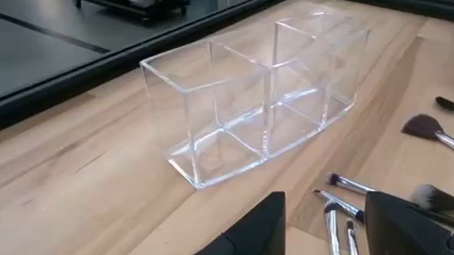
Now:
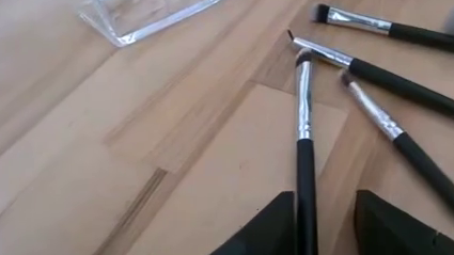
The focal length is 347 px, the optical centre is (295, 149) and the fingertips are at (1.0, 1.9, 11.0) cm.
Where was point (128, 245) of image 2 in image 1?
out of view
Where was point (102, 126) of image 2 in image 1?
[188, 246]
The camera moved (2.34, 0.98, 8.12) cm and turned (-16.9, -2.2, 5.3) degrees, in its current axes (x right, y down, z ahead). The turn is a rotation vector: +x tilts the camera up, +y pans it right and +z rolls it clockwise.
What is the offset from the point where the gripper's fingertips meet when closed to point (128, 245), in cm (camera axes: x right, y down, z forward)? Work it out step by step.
Same point in image 1: out of view, so can't triangulate
Estimated depth ≈ 10.9 cm
Right of the camera = (x - centre x) * depth / focal length = (128 - 295) * 10.9 / 347 = -5.2 cm
Down from the camera = (y - centre y) * depth / focal length = (245 - 149) * 10.9 / 347 = 3.0 cm
Offset = (right, down, depth) - fingertips = (-5.2, 3.0, 10.9) - (1.0, 1.9, 11.0) = (-6.2, 1.1, -0.1) cm
Would the fingertips close on that exact spot? no
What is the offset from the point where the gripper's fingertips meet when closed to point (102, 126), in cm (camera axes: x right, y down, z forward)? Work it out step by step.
Same point in image 1: (188, 246)
Lens distortion: small
With the camera's turn undone = (188, 246) rotated by (16.9, 2.2, -5.3) degrees = (211, 149)
Disparity in x = 211 - 102 = 109 px
Pixels from centre = 211 - 295 = -84 px
Depth = (focal length * move right - pixels from centre * move ahead) / disparity = (347 * 2.34 - (-84) * 8.12) / 109 = (811.98 - (-682.08)) / 109 = 1494.06 / 109 = 13.7 cm
Right of the camera = (x - centre x) * depth / focal length = (102 - 295) * 13.7 / 347 = -7.6 cm
Down from the camera = (y - centre y) * depth / focal length = (126 - 149) * 13.7 / 347 = -0.9 cm
Offset = (right, down, depth) - fingertips = (-7.6, -0.9, 13.7) - (1.0, 1.9, 11.0) = (-8.6, -2.8, 2.7) cm
Would the fingertips close on that exact spot? no
